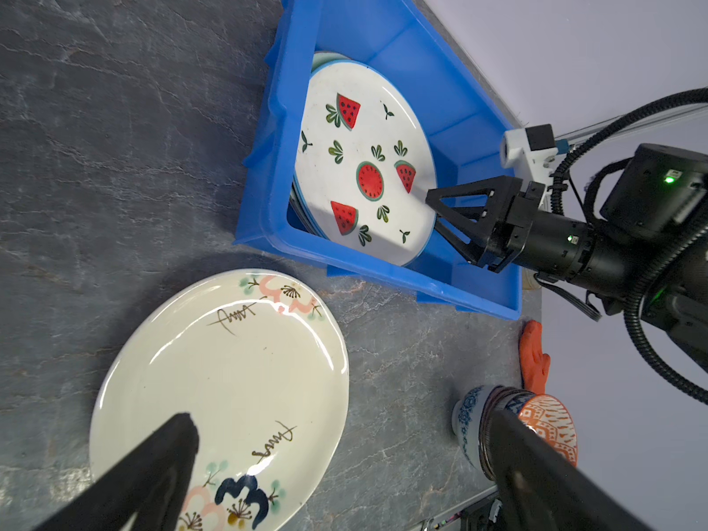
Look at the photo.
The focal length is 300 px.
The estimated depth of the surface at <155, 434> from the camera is 78 millimetres.
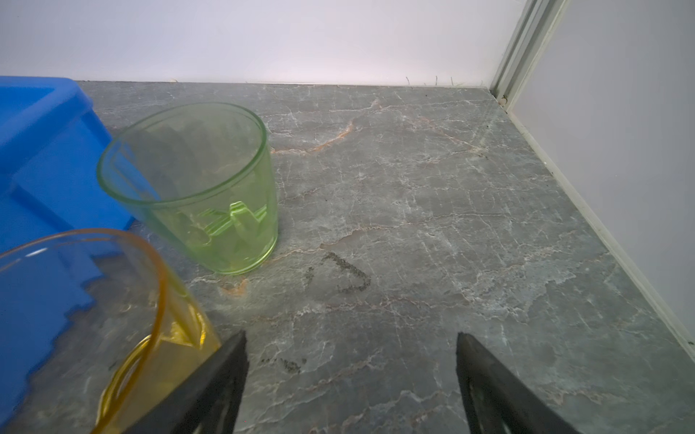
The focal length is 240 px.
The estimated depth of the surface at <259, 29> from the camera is 351 millimetres.
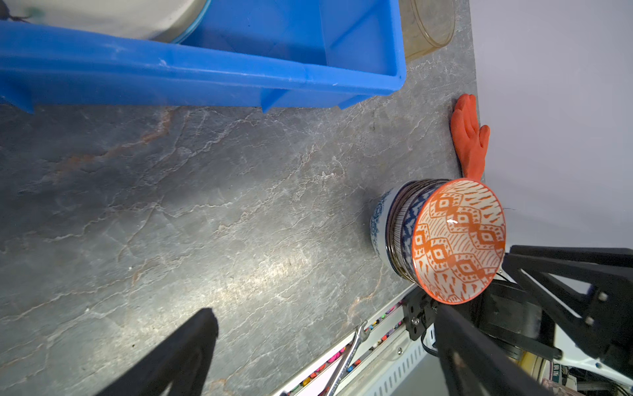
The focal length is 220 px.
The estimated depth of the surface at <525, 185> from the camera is 503 millimetres.
